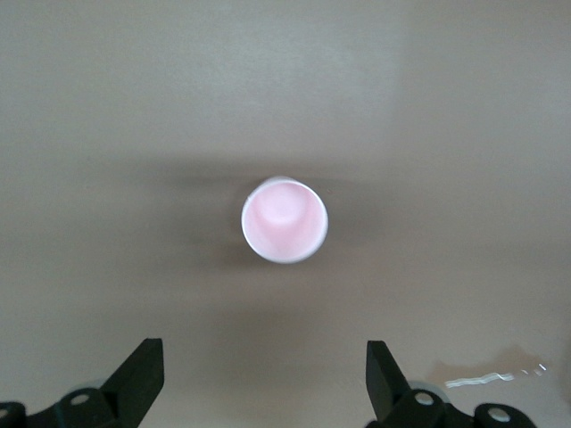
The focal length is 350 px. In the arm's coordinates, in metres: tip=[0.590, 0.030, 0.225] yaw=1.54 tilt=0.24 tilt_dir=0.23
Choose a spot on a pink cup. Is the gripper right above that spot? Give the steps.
Pink cup: pixel (284, 214)
Going straight down, the gripper lands at: (265, 214)
Error right in the picture ≈ 0.021 m
Error up in the picture ≈ -0.003 m
Picture right, in the arm's axes = (cos(yaw), sin(yaw)) = (cos(1.54), sin(1.54)) = (0.031, 1.000)
Picture up, in the arm's axes = (-sin(yaw), cos(yaw)) = (-1.000, 0.031)
Move = error right * picture right + error up * picture up = 0.021 * (0.031, 1.000) + (-0.003) * (-1.000, 0.031) = (0.004, 0.021) m
Goal = tip + move = (0.590, 0.030) + (0.004, 0.021) = (0.594, 0.051) m
Distance to move = sqrt(0.004^2 + 0.021^2) = 0.021 m
Lined up (within 0.02 m)? 0.021 >= 0.02, so no
